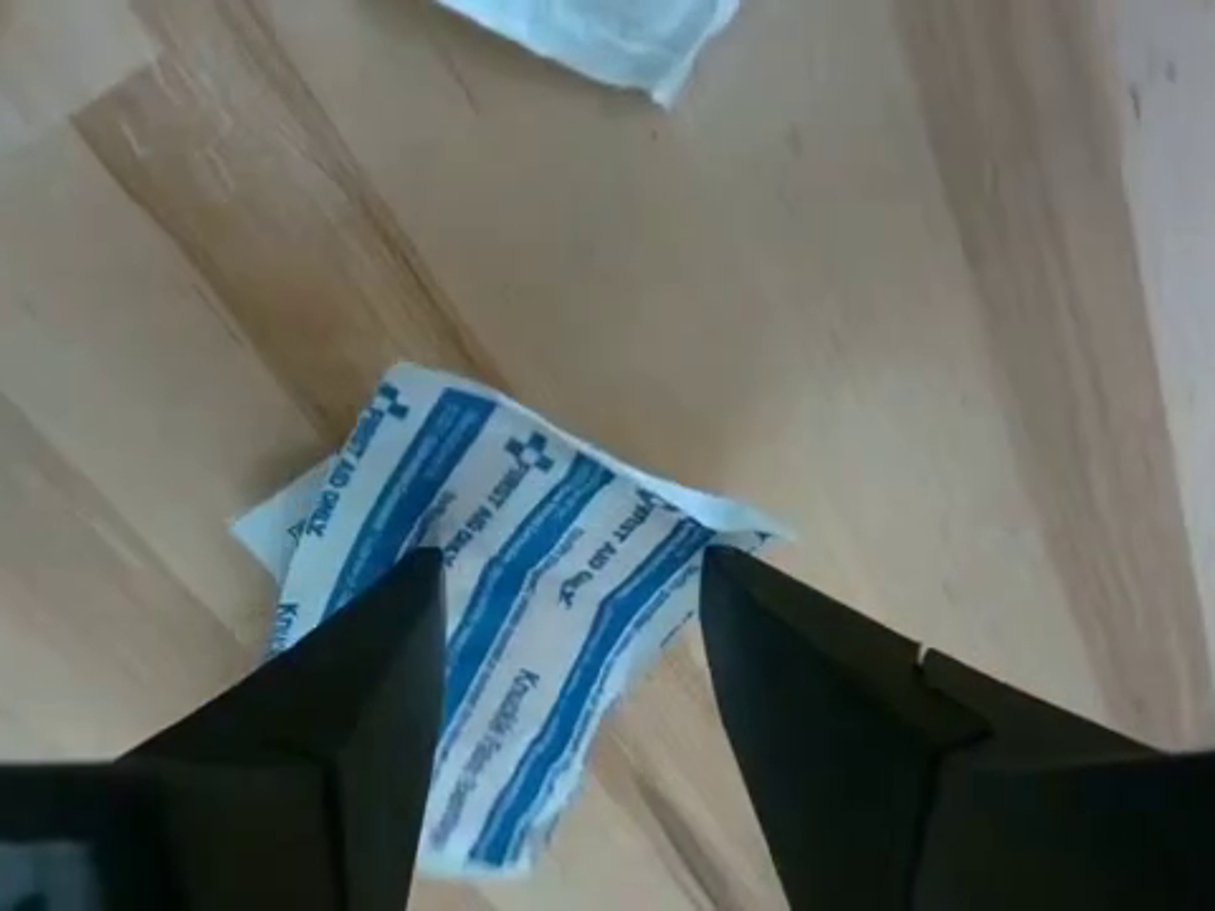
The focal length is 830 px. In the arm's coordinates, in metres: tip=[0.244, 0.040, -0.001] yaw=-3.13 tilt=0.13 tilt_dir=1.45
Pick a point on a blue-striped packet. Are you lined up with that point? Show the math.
Blue-striped packet: pixel (497, 595)
Where the gripper would land: (589, 581)
Error right in the image ≈ -0.012 m
Error up in the image ≈ -0.002 m
Image right, in the arm's axes = (cos(yaw), sin(yaw)) = (cos(-3.13), sin(-3.13)) = (-1.000, -0.012)
Image up, in the arm's axes = (-sin(yaw), cos(yaw)) = (0.012, -1.000)
Move = error right × image right + error up × image up = -0.012 × (-1.000, -0.012) + (-0.002) × (0.012, -1.000) = (0.012, 0.002) m
New position = tip + move = (0.244, 0.040) + (0.012, 0.002) = (0.256, 0.042) m
Length of the move = √(0.012² + 0.002²) = 0.012 m
Lined up (within 0.02 m)? 0.012 < 0.02, so yes
